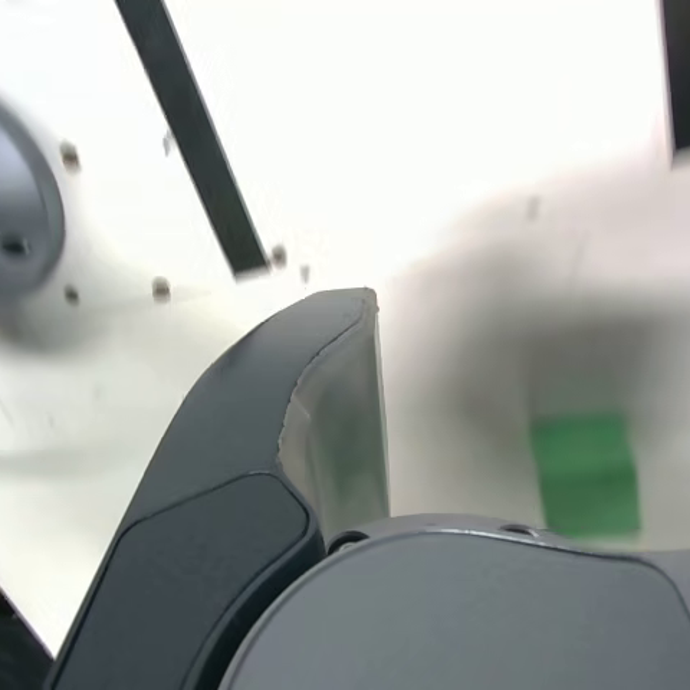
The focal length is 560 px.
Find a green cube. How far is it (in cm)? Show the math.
Position in the image: (584, 475)
Endpoints: (580, 414), (592, 537)
Apparent size = sqrt((592 - 580)**2 + (537 - 414)**2) = 124 px
Physical size ~ 5.5 cm
Distance from the camera = focal length * physical size / apparent size = 560 * 5.5 / 124 = 24.8 cm
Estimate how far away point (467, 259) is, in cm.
23.9
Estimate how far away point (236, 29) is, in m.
0.214
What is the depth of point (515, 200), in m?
0.224
